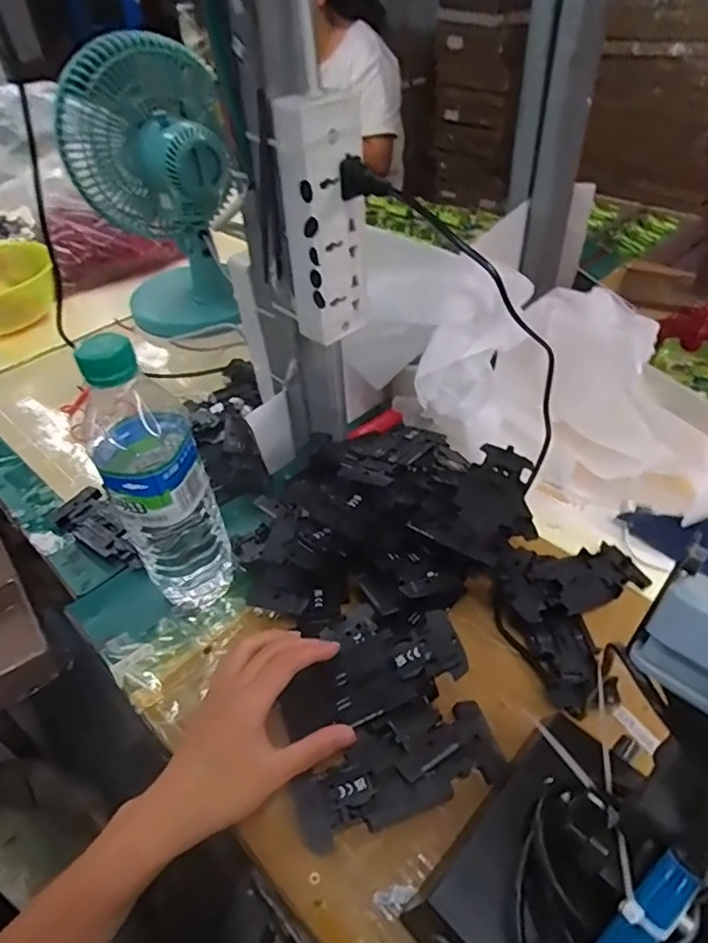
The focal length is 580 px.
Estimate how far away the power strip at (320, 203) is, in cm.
41.8
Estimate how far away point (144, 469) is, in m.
0.377
